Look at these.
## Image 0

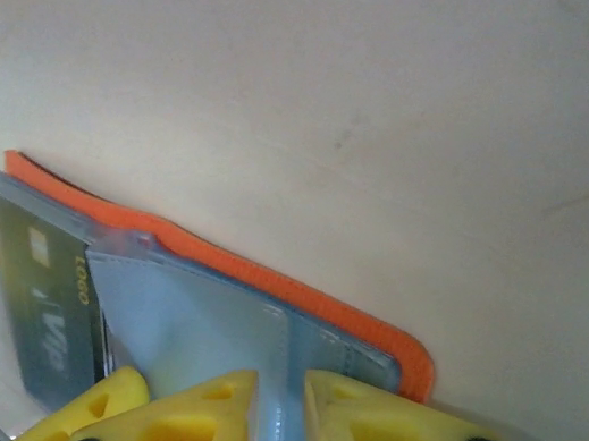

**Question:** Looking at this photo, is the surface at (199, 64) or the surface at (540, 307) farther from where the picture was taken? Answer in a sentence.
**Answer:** Of the surface at (199, 64) and the surface at (540, 307), the more distant from the viewpoint is the surface at (199, 64).

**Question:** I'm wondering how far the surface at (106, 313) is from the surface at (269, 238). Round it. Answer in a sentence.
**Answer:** Going straight from the surface at (269, 238) to the surface at (106, 313) covers 6 cm.

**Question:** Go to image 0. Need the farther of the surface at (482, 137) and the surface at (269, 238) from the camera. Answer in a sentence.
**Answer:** Between the surface at (482, 137) and the surface at (269, 238), the one lying at greater depth is the surface at (269, 238).

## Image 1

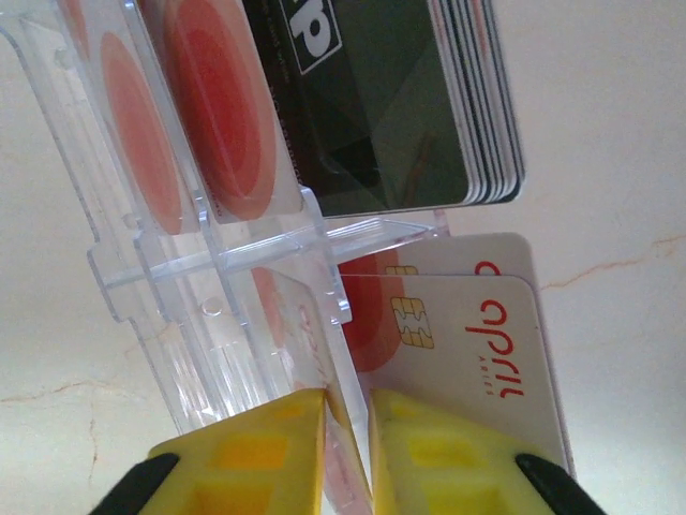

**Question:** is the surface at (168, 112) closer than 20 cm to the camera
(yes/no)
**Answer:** yes

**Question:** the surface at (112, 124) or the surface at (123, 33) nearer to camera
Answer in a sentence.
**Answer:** Comparing how far the surface at (112, 124) and the surface at (123, 33) are from the camera, the nearer is the surface at (123, 33).

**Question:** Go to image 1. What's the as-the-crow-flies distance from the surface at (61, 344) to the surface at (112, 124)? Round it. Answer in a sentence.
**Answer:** A string stretched from the surface at (61, 344) to the surface at (112, 124) would measure 10 cm.

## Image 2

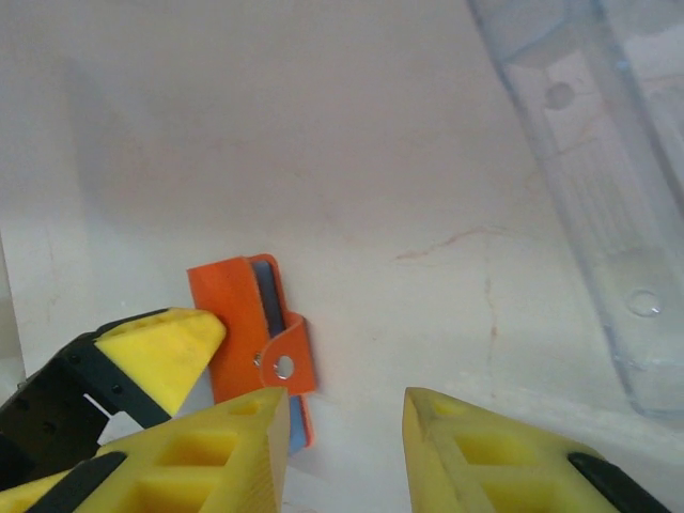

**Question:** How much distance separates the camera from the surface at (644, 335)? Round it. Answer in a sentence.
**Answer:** The surface at (644, 335) sits 12 cm from the camera.

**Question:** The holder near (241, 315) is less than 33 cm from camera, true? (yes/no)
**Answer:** yes

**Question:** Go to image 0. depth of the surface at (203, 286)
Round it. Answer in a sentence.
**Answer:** The camera depth at the surface at (203, 286) is 10 cm.

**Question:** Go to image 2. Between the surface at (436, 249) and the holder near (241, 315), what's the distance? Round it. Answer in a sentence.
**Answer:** Measured point to point, the surface at (436, 249) and the holder near (241, 315) are 11 cm apart.

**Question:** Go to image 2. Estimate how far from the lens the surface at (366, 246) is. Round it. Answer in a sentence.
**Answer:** The surface at (366, 246) lies at roughly 17 cm from the camera.

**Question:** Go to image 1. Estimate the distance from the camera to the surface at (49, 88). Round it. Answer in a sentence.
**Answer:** The z-distance from the camera to the surface at (49, 88) is 15 cm.

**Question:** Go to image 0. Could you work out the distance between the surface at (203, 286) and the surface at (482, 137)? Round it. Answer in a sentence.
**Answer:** The real-world distance between the surface at (203, 286) and the surface at (482, 137) is approximately 6 cm.

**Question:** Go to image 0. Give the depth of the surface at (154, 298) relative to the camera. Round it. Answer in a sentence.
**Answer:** The distance from the camera to the surface at (154, 298) comes out to 11 cm.

